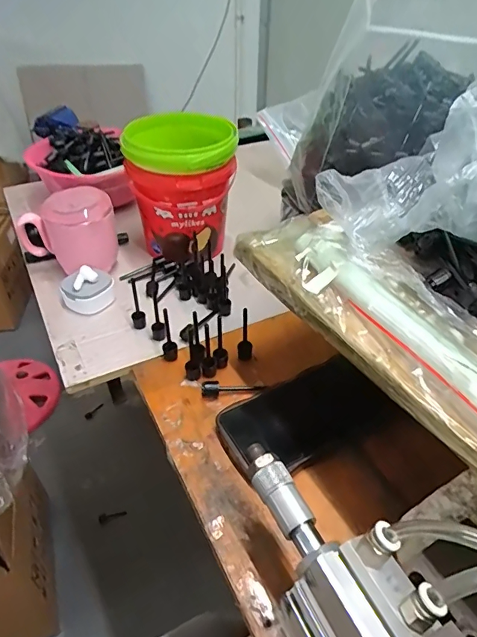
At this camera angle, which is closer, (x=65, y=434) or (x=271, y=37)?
(x=65, y=434)

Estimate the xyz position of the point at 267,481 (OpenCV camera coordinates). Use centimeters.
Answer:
(1.8, 10.1, 28.0)

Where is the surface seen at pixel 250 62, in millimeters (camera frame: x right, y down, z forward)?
(44, -953, 1670)

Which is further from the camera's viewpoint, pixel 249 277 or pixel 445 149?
pixel 249 277

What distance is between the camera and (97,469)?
1143 mm

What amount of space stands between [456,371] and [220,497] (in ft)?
0.653

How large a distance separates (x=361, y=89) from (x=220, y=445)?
36.2cm

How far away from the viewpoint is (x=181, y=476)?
0.365 metres

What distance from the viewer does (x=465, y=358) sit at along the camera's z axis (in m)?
0.252

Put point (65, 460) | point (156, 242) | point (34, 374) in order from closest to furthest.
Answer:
point (156, 242), point (65, 460), point (34, 374)

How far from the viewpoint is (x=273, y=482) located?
279 millimetres

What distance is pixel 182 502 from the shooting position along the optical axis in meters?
1.020

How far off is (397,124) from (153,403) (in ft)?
1.148

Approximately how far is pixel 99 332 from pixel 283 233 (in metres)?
0.241

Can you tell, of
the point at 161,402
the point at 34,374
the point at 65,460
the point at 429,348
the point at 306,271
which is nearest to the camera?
the point at 429,348

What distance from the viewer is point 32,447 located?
1.191 metres

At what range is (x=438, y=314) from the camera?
296 mm

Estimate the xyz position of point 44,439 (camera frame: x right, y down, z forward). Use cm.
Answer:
(-52.4, 32.7, 121.2)

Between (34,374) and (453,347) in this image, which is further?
(34,374)

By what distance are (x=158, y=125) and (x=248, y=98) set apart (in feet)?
4.534

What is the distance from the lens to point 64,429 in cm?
123.7

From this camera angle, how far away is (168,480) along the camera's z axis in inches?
42.63

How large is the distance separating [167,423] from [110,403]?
95.6 centimetres
